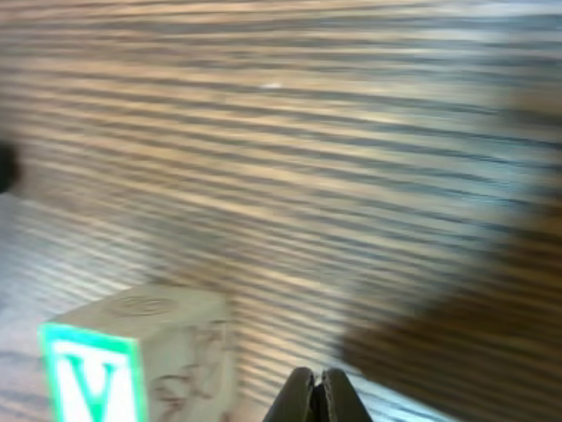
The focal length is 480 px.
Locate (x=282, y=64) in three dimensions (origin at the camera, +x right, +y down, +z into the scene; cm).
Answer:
(0.1, -3.1, 10.1)

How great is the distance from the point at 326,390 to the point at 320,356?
1.08 inches

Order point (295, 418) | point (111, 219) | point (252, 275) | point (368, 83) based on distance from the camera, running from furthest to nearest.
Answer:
1. point (111, 219)
2. point (252, 275)
3. point (368, 83)
4. point (295, 418)

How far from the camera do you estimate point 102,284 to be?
0.472 feet

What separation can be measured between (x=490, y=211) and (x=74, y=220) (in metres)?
0.116

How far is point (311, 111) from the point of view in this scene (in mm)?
99

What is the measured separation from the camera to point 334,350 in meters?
0.106

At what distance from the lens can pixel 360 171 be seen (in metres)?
0.096

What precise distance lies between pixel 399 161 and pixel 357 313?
3.4 cm

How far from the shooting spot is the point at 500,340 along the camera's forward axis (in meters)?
0.086

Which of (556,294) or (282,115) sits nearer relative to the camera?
(556,294)

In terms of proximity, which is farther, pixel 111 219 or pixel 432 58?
pixel 111 219

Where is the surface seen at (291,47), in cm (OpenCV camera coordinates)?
(0.2, -3.4, 10.0)

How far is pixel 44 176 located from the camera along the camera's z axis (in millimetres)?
150

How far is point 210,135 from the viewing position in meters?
0.114

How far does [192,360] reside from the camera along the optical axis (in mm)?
111

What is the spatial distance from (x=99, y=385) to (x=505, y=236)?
0.089 metres

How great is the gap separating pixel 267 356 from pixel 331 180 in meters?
0.047

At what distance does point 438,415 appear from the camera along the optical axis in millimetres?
95

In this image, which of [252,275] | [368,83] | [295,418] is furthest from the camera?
[252,275]

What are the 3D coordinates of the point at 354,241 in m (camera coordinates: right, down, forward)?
(0.015, 0.006, 0.099)

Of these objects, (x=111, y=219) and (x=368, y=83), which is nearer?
(x=368, y=83)

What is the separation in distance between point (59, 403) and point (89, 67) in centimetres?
8.5
